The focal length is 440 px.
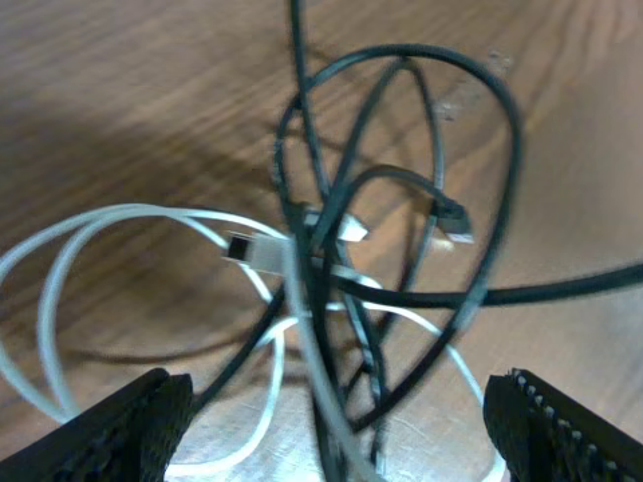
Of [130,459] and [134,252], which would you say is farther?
[134,252]

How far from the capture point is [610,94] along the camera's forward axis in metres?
0.323

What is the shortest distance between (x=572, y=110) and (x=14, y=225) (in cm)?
33.7

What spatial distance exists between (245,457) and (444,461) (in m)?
0.098

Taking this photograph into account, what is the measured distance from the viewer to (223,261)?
0.192 m

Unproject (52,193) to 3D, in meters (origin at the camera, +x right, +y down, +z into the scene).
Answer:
(-0.106, -0.019, 0.175)

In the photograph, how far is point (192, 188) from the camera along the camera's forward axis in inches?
7.67

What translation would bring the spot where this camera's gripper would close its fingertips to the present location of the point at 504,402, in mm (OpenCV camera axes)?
(38, 3, 1)

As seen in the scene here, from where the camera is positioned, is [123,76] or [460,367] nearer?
[123,76]

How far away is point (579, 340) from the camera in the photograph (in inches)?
10.13

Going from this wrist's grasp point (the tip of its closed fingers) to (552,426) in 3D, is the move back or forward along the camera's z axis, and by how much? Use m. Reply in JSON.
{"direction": "back", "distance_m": 0.020}

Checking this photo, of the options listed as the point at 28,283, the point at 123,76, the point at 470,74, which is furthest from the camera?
the point at 470,74

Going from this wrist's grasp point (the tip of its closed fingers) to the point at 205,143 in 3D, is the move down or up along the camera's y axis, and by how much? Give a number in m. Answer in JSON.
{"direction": "up", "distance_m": 0.078}

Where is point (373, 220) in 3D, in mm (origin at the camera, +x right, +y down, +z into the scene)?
(27, -11, 224)

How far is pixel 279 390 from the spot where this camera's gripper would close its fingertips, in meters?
0.101

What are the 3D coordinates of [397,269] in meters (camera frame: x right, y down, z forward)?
(0.039, 0.015, 0.223)

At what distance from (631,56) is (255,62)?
32.2cm

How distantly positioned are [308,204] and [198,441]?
113 mm

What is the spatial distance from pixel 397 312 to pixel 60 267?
148 mm

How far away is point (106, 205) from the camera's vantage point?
0.594 feet

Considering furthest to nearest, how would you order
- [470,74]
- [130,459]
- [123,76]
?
1. [470,74]
2. [123,76]
3. [130,459]

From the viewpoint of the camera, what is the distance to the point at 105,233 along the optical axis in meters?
0.178

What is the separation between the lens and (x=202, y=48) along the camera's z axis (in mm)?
211

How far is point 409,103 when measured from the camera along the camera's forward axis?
0.818ft

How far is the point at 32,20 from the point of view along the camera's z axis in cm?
18.6

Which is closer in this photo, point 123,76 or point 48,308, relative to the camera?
point 48,308

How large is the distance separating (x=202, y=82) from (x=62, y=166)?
0.072m
